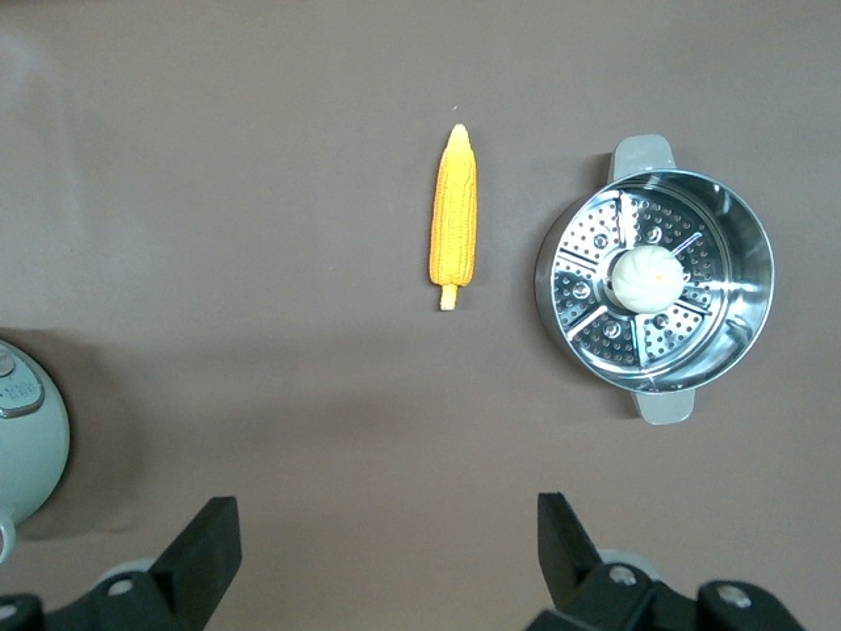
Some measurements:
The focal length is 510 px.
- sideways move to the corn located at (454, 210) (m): right by 0.05
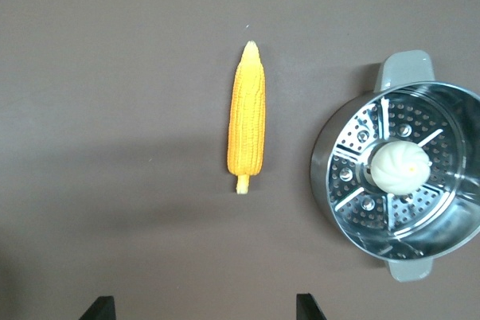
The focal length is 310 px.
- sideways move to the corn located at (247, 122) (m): right by 0.04
